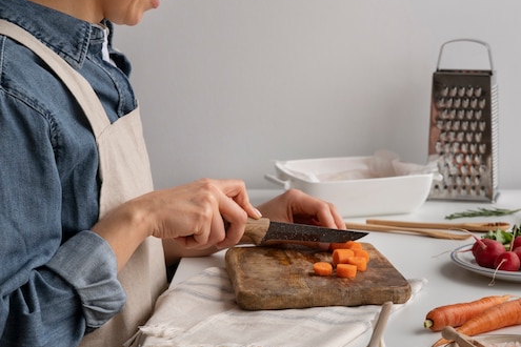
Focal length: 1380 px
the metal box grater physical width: 12 centimeters.
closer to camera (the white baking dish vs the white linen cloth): The white linen cloth.
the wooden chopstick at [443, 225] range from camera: 219 centimeters.
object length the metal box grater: 29 centimeters.
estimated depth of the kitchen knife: 189 centimeters.
